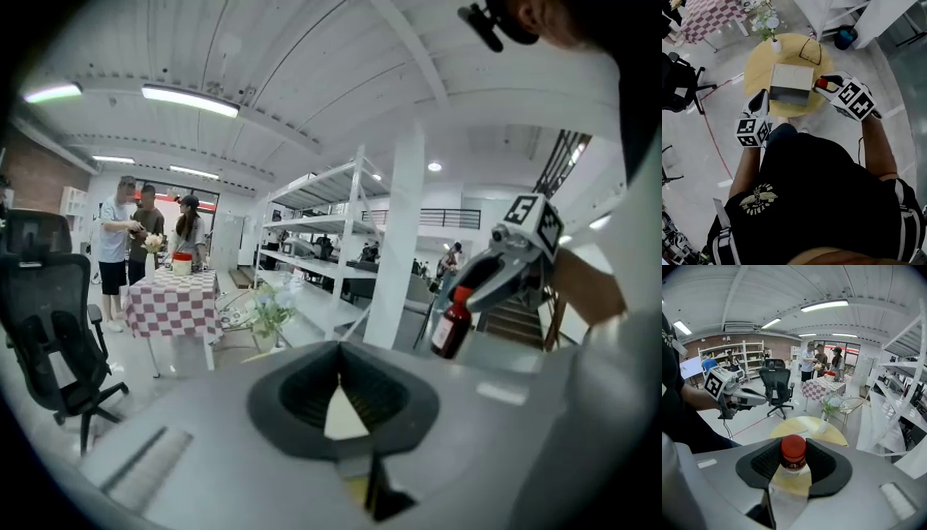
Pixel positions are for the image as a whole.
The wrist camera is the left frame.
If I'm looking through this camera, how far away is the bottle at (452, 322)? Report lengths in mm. 159 millimeters
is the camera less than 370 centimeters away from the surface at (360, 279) yep
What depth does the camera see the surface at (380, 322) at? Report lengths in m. 1.315 meters
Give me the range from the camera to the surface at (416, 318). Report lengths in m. 2.460 meters
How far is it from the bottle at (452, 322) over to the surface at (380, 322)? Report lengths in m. 1.269 meters
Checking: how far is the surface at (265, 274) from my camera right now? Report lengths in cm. 243.5 centimeters
